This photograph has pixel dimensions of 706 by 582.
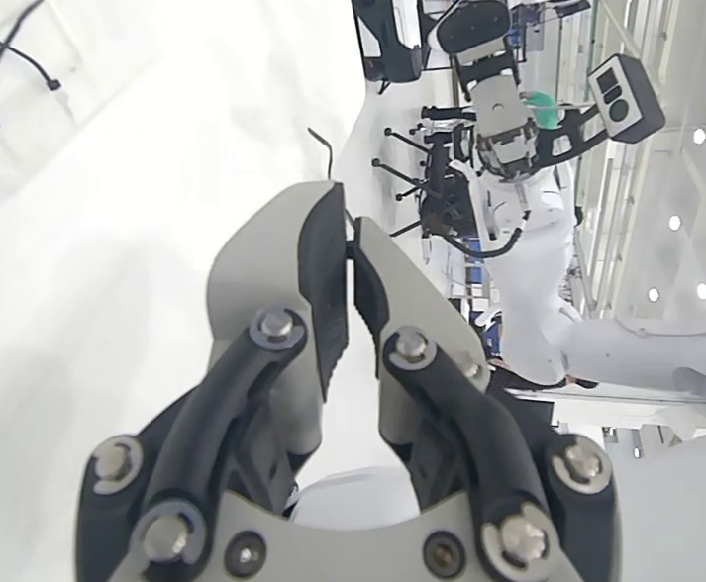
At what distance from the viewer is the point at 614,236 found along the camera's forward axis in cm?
592.9

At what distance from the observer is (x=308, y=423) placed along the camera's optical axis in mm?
99

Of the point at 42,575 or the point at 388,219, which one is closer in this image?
the point at 42,575

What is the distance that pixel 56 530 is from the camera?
23.1 centimetres

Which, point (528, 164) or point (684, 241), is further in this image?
point (684, 241)

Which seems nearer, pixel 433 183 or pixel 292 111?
pixel 292 111

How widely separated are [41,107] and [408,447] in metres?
0.212

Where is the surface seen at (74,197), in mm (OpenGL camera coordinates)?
(-135, 44, -220)

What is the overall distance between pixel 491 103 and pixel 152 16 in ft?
0.873

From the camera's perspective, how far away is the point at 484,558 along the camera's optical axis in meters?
0.060

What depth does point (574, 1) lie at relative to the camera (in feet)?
7.059

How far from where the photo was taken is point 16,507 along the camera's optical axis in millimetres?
209

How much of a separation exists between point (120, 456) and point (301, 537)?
30 mm

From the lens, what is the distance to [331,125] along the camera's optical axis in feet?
1.791

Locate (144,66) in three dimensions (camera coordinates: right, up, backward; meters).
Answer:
(-0.120, 0.127, -0.252)

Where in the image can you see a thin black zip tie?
(324,145)

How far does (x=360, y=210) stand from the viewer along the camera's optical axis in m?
2.760

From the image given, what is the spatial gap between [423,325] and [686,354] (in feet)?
1.887
